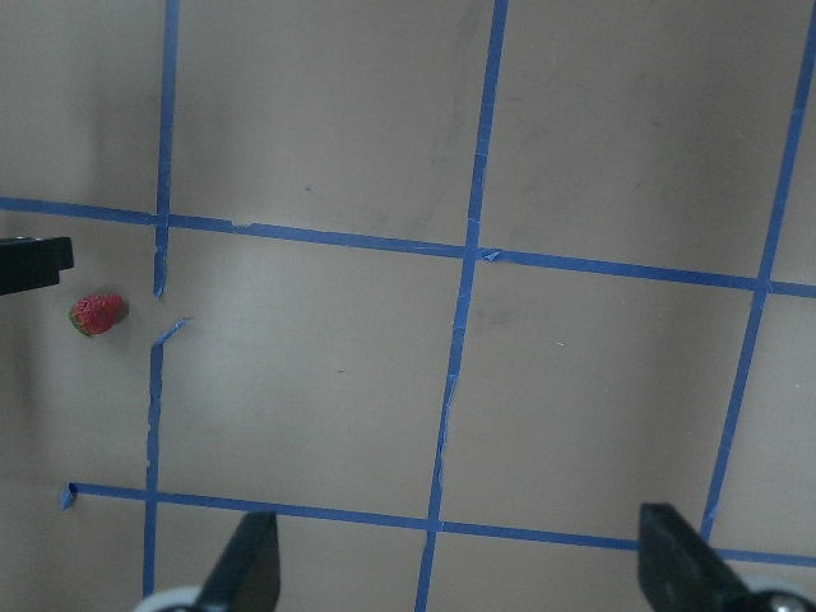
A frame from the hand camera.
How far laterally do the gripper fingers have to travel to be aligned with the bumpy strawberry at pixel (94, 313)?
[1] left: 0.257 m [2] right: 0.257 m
[1]
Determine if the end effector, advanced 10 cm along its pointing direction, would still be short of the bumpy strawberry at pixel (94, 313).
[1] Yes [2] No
[1]
